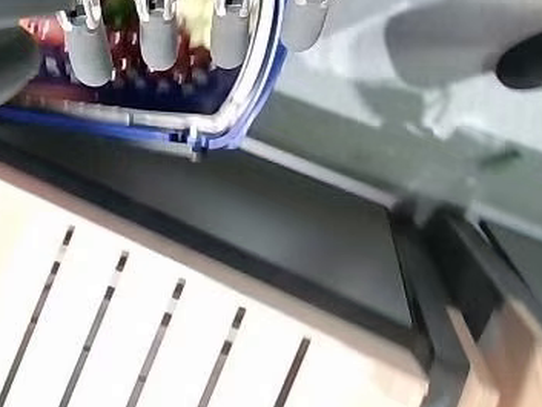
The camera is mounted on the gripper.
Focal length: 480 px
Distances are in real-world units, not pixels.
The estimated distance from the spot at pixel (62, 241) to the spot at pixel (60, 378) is seventeen centimetres.
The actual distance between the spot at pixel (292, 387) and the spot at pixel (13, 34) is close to fifty-six centimetres.
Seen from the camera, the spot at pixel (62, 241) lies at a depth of fifty-six centimetres.
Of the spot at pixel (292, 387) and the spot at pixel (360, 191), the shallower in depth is the spot at pixel (292, 387).
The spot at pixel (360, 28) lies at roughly seventy-one centimetres from the camera.
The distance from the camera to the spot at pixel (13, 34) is six centimetres.
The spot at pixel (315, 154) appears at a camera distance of eighty-three centimetres.
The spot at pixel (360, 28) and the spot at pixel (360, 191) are twenty-seven centimetres apart.
